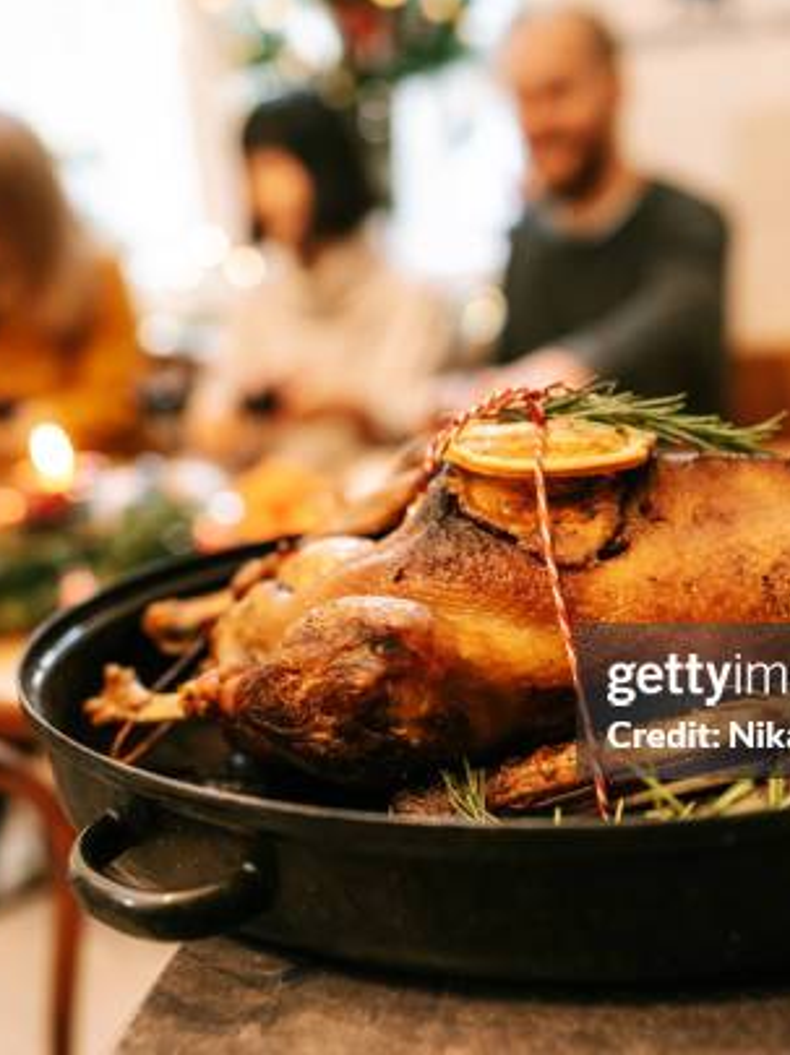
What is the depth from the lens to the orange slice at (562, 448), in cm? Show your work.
Edge pixels: (444, 452), (655, 448)
Physical span across the view ≈ 10.4 cm
Span in the image = √((655 − 444)² + (452 − 448)²) = 211 px
Focal length ≈ 1260 px
Distance = focal length × physical span ÷ span in the image = 1260 × 10.4 ÷ 211 = 62.1 cm
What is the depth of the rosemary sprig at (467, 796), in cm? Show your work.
Edge pixels: (468, 764), (468, 821)
Physical span across the view ≈ 2.6 cm
Span in the image = 821 − 764 = 57 px
Distance = focal length × physical span ÷ span in the image = 1260 × 2.6 ÷ 57 = 57.5 cm
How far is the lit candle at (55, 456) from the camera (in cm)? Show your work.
Edge pixels: (47, 420), (57, 492)
Physical span across the view ≈ 9.9 cm
Span in the image = √((57 − 47)² + (492 − 420)²) = 73 px
Distance = focal length × physical span ÷ span in the image = 1260 × 9.9 ÷ 73 = 170.9 cm
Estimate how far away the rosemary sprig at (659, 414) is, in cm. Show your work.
Edge pixels: (521, 396), (775, 436)
Physical span across the view ≈ 14.2 cm
Span in the image = √((775 − 521)² + (436 − 396)²) = 257 px
Distance = focal length × physical span ÷ span in the image = 1260 × 14.2 ÷ 257 = 69.6 cm
